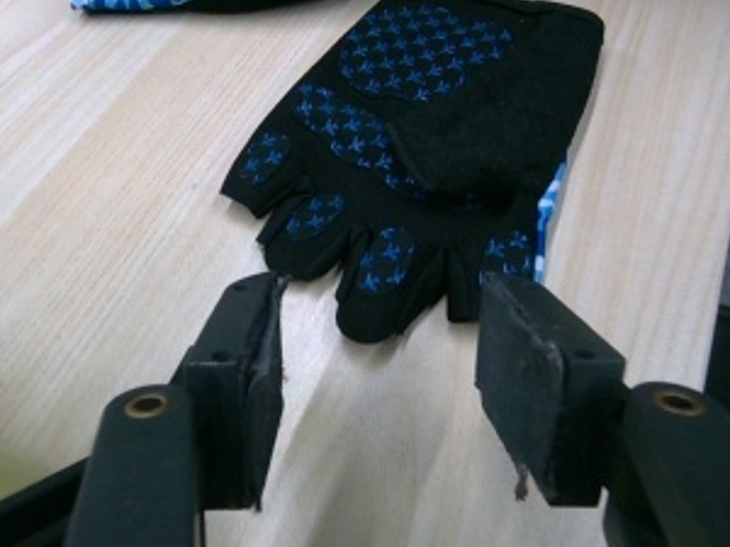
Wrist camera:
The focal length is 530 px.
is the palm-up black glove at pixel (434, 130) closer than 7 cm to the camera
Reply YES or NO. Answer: NO
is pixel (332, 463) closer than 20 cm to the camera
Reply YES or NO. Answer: YES
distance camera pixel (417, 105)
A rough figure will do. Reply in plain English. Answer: Depth: 16 cm.
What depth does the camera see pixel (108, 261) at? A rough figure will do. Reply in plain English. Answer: That's 15 cm.
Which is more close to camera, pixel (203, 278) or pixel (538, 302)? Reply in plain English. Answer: Looks like pixel (538, 302).
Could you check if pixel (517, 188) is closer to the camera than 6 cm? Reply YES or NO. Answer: NO
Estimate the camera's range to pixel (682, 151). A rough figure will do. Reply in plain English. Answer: 16 cm.
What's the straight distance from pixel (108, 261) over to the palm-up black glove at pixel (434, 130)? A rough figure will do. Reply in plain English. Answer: I'd say 10 cm.
